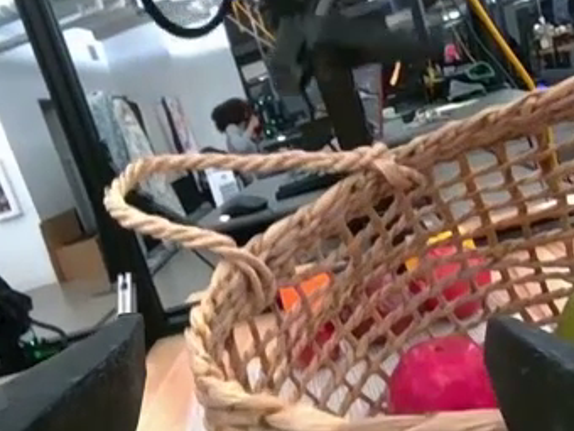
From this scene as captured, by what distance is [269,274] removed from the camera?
11.03 inches

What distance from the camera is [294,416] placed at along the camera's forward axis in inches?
5.68

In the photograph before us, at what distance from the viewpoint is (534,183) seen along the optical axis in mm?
335

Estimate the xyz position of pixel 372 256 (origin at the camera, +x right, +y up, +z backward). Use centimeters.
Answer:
(5.4, -2.6, -35.0)

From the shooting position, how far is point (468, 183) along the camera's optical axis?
33.7cm

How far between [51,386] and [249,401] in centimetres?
9.4

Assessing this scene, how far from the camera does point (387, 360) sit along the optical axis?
37.1 centimetres

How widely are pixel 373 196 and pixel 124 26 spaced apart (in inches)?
215.41

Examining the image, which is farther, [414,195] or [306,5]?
[306,5]

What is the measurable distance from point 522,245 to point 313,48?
185 millimetres

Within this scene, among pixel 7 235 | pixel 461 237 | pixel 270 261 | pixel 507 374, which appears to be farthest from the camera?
pixel 7 235

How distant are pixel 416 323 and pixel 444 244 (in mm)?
58

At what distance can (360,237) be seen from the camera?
0.34 metres

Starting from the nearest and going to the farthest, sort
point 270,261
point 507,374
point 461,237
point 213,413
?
point 507,374 → point 213,413 → point 270,261 → point 461,237

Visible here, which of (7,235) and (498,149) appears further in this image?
(7,235)

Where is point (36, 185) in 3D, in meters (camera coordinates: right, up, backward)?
(-2.456, 0.295, -5.378)

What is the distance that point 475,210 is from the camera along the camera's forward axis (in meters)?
0.35

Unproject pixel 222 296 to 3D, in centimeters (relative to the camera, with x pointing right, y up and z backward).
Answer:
(-3.0, -3.8, -25.6)

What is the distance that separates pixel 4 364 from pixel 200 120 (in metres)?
4.65

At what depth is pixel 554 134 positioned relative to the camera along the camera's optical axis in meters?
0.30

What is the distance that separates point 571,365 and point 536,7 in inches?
224.44

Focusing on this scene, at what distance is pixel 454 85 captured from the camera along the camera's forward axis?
1.48 metres

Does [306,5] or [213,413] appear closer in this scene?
[213,413]
